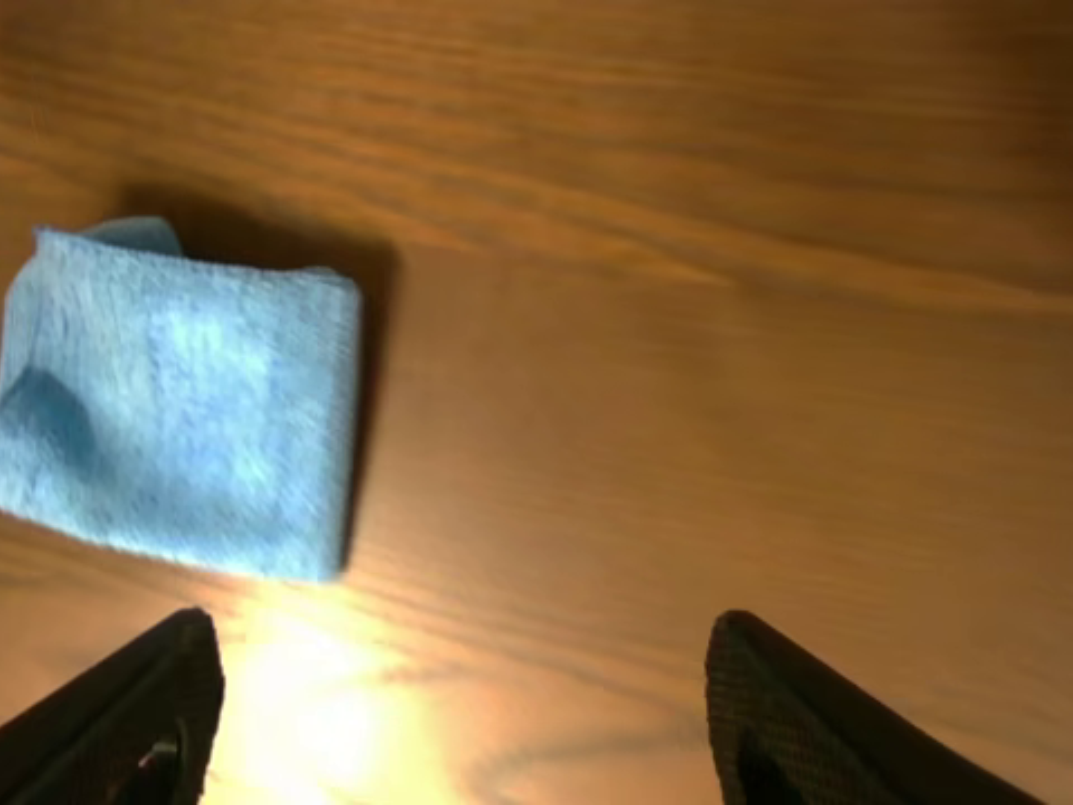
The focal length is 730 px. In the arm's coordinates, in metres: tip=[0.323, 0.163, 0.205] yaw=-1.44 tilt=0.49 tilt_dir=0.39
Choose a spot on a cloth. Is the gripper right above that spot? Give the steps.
Cloth: pixel (164, 446)
Where the gripper would land: (526, 505)
Gap right in the image ≈ -0.152 m
Gap up in the image ≈ 0.025 m
Image right, in the arm's axes = (cos(yaw), sin(yaw)) = (cos(-1.44), sin(-1.44)) = (0.130, -0.991)
Image up, in the arm's axes = (-sin(yaw), cos(yaw)) = (0.991, 0.130)
Move = gap right × image right + gap up × image up = -0.152 × (0.130, -0.991) + 0.025 × (0.991, 0.130) = (0.005, 0.154) m
Goal = tip + move = (0.323, 0.163) + (0.005, 0.154) = (0.328, 0.317) m
Distance to move = √(0.005² + 0.154²) = 0.154 m
Lined up (within 0.02 m)? 0.154 ≥ 0.02, so no
